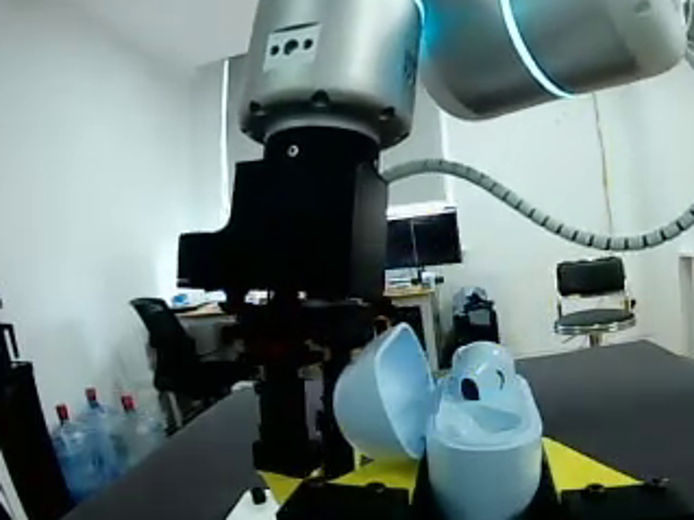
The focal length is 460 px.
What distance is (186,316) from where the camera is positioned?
254.4 centimetres

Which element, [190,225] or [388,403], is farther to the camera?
[190,225]

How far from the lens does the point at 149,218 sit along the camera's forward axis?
2768 mm

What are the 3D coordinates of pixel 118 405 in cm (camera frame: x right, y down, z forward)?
(-134.3, 77.2, 227.4)

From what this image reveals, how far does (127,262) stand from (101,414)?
3.441ft

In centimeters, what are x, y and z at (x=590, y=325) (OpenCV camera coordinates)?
(97.1, 26.8, 164.7)

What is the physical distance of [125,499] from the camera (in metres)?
0.357

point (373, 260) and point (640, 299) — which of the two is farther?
point (640, 299)

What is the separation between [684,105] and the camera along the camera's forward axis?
7.203ft

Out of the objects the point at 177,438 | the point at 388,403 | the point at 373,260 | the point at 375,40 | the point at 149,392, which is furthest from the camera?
the point at 149,392

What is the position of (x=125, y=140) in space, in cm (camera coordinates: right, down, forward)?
(-143.0, -71.5, 256.2)

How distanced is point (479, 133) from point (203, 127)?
1.979m

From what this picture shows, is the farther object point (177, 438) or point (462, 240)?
point (462, 240)

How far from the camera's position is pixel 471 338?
2449mm

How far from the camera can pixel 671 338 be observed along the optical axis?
2.202 meters

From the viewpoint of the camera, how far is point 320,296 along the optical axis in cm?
20.3

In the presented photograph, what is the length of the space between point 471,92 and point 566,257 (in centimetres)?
253.2

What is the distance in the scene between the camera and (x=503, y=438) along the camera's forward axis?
8.4cm

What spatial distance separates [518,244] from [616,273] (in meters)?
0.842

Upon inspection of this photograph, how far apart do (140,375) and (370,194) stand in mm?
2703

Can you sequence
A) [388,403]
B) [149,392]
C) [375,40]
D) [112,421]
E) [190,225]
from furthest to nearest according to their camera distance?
[190,225] → [149,392] → [112,421] → [375,40] → [388,403]

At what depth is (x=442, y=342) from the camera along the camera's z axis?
259.1 cm

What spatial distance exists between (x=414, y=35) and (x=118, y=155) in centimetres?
274.7
